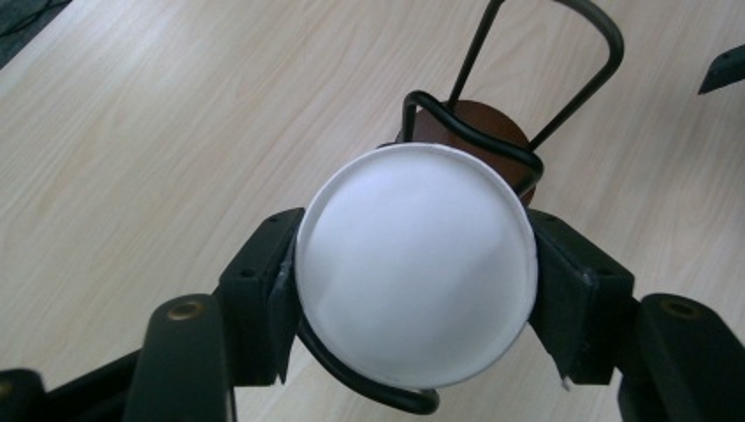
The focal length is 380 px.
Looking at the top cup at pixel (415, 271), how wide is it?
2.1 inches.
